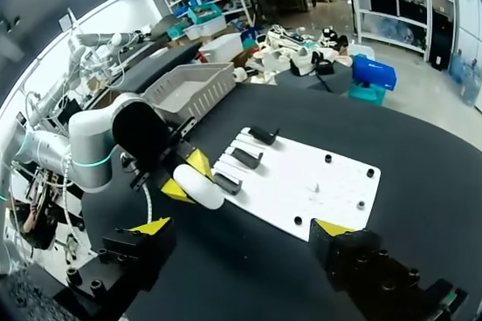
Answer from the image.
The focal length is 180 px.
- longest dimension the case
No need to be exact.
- That's around 6 centimeters.
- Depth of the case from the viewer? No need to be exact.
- Maybe 16 centimeters.
